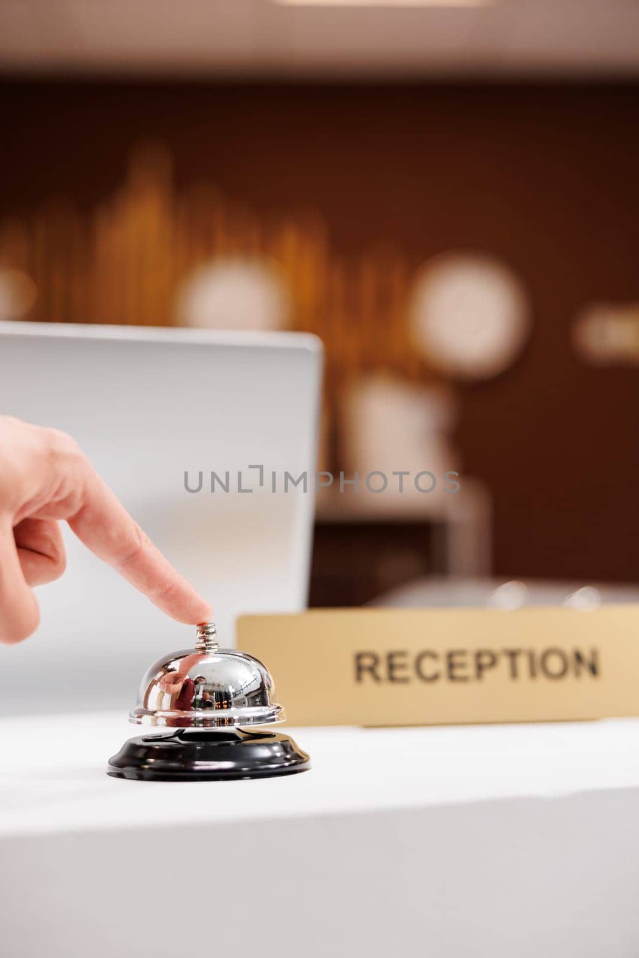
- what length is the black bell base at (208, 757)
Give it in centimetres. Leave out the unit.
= 8.3
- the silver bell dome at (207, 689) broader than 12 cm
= no
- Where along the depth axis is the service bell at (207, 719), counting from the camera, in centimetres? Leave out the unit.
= 68.5
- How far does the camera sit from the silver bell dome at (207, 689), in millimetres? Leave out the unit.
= 687
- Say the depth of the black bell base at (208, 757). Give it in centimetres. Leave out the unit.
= 67.7
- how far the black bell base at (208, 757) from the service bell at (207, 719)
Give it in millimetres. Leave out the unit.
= 16
